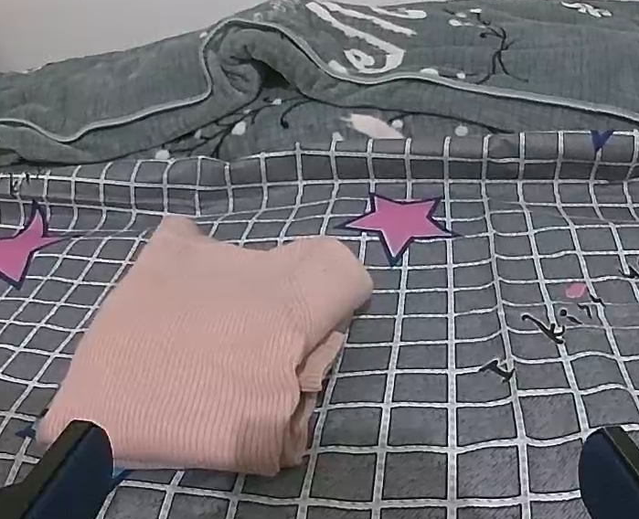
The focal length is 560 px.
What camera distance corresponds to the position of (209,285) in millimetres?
446

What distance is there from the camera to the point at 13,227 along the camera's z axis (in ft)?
2.28

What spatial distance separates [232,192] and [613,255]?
1.419 ft

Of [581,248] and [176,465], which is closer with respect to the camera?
[176,465]

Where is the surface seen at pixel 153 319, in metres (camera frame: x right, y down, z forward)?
(-0.122, 0.044, 0.401)

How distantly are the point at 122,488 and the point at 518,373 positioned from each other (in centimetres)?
27.6

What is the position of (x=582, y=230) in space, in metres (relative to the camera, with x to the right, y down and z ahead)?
(0.258, -0.029, 0.513)

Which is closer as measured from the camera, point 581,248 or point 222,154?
point 581,248

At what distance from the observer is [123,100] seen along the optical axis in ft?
2.40

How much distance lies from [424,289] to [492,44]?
0.38 m

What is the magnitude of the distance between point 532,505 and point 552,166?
414 mm

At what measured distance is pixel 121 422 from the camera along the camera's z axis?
1.058ft

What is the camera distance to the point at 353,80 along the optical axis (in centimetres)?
66.4

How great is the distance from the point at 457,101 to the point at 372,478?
457mm

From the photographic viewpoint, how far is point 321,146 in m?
0.64

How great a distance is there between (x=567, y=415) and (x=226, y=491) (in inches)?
8.50

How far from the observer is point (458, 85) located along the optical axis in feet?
2.05

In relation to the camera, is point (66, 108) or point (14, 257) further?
point (66, 108)

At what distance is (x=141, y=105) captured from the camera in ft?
2.35

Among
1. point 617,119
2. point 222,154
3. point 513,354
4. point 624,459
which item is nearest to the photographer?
point 624,459

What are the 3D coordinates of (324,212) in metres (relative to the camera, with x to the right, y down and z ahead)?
(0.006, -0.051, 0.614)

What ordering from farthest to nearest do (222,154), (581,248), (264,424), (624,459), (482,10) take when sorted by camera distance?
(482,10) → (222,154) → (581,248) → (264,424) → (624,459)

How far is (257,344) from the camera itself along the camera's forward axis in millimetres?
361
